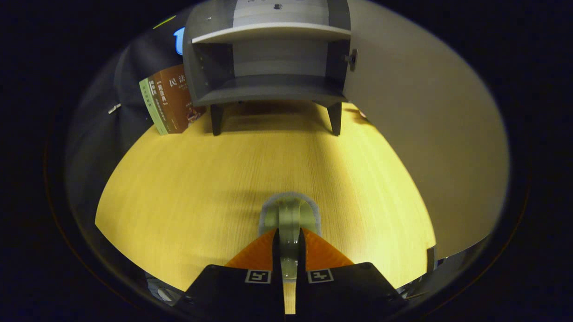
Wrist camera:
Prompt: Looking at this photo, what's the depth of the yellow wood-grain worktop at pixel (198, 181)? I need it in centimeters.
Response: ~29.5 cm

Prompt: Range to the spot at (297, 168)? I need it in centimeters.
Response: ~32.3 cm

Prompt: Estimate depth: the spot at (327, 172). I need it in centimeters.
Response: ~31.4 cm

Prompt: i need the depth for the spot at (258, 277)
I need it in centimeters.
Response: ~5.7 cm

Prompt: Tell me the distance from the camera to the spot at (171, 207). I need it in centimeters.
Response: ~24.4 cm

